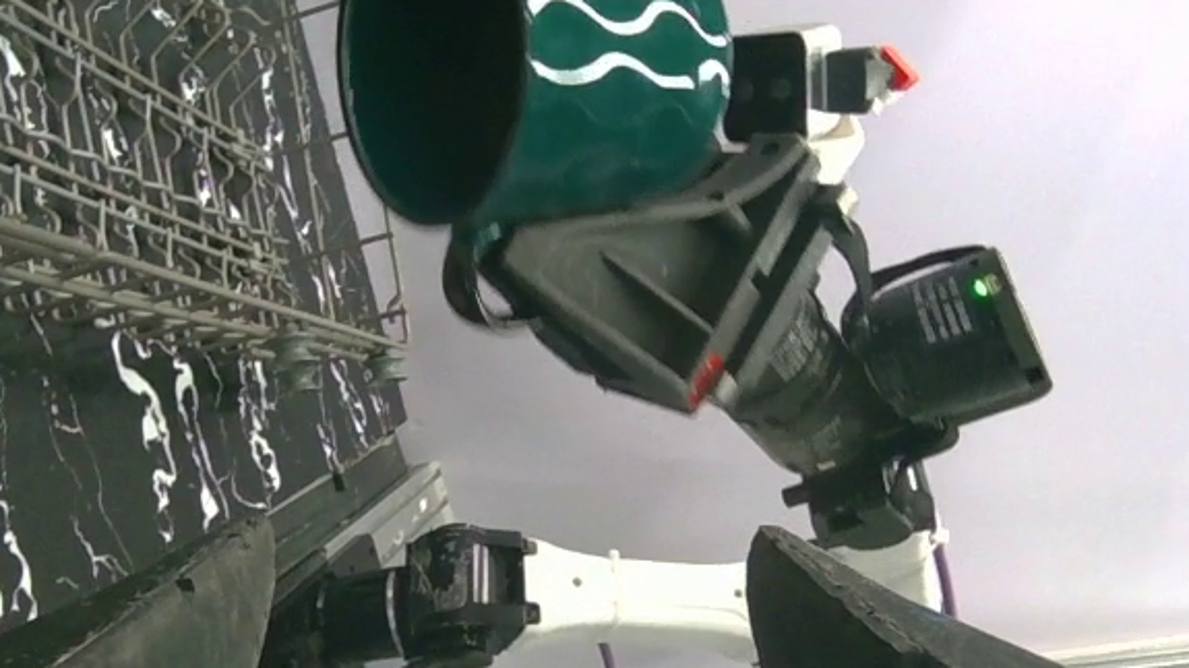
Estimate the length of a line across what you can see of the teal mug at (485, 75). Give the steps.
Physical size: about 10.6 cm
Edge pixels: (342, 75), (728, 75)
Size in the image = 728 - 342 = 386 px
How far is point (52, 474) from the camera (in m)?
0.415
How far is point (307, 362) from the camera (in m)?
0.492
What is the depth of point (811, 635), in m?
0.116
